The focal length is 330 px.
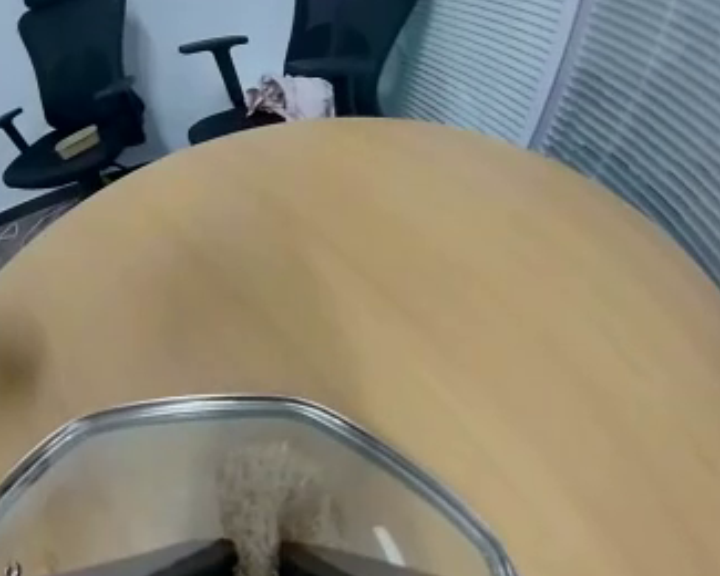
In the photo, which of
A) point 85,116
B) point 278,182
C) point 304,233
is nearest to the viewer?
point 304,233

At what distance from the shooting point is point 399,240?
283mm

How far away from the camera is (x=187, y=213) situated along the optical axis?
0.873 feet

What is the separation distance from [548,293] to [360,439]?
211mm

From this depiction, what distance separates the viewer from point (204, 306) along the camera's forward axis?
0.655 feet

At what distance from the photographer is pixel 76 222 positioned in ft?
0.798

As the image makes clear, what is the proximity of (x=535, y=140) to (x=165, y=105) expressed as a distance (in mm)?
1585

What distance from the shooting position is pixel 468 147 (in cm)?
46.2

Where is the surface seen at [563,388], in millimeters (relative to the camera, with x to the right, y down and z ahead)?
(140, 60, 216)

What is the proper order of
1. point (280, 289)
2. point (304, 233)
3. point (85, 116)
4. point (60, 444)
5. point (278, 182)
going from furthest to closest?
1. point (85, 116)
2. point (278, 182)
3. point (304, 233)
4. point (280, 289)
5. point (60, 444)

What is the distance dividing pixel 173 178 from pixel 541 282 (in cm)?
34.8

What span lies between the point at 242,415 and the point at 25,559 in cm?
13.7

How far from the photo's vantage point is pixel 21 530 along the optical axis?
7.8 cm

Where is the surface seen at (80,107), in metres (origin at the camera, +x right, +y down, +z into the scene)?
(-1.114, -0.878, 1.113)

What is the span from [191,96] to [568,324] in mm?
1841

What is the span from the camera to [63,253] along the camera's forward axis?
0.214 meters

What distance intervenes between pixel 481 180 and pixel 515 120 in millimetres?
558

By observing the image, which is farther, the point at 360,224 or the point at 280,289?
the point at 360,224

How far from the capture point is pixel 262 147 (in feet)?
1.206

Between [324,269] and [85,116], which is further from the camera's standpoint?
[85,116]

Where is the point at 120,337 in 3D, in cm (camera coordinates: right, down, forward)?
(-14.6, 2.5, 17.1)

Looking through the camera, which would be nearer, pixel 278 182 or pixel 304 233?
pixel 304 233

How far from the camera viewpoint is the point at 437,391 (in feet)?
0.629
